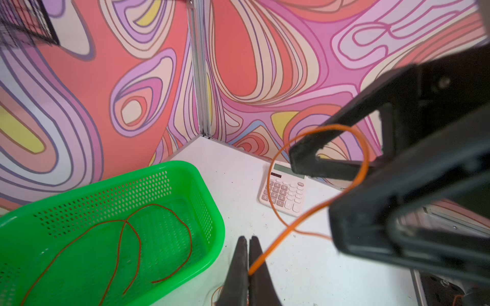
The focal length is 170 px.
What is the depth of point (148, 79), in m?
0.488
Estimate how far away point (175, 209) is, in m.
0.446
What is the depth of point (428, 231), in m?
0.048
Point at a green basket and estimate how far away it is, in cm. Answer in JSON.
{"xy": [48, 235], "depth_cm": 35.3}
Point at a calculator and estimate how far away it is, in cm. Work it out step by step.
Pixel: (286, 184)
Edges: (266, 179), (304, 196)
Apparent size = √((304 - 266)² + (196 - 179)²) = 42 px
Physical size ≈ 11.7 cm
Distance from the camera = focal length × physical size / apparent size = 170 × 11.7 / 42 = 47.4 cm
